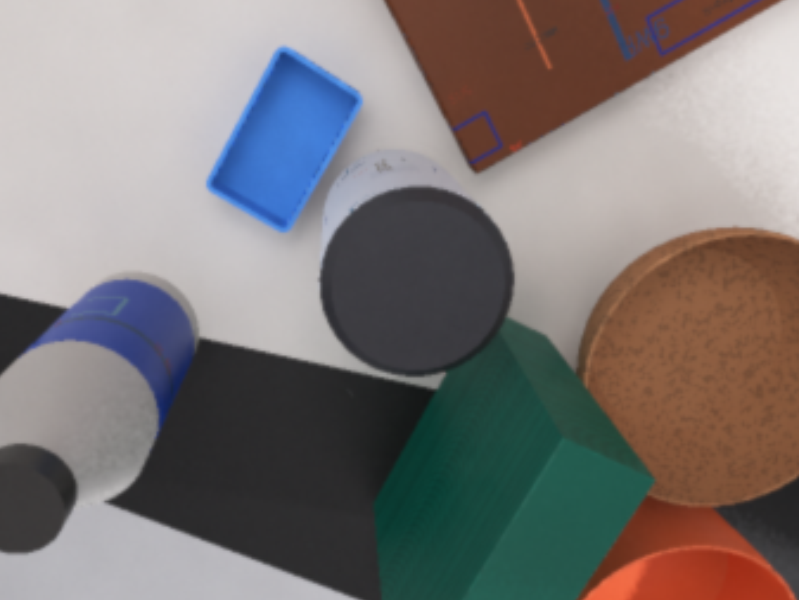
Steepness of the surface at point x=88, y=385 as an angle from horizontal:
65°
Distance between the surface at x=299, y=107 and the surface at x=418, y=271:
0.13 meters
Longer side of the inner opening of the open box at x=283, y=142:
0.06 meters
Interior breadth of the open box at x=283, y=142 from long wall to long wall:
0.04 meters
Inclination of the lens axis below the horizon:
74°
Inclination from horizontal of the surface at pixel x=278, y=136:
0°
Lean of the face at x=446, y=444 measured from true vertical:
0°
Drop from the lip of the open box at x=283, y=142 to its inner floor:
0.02 meters
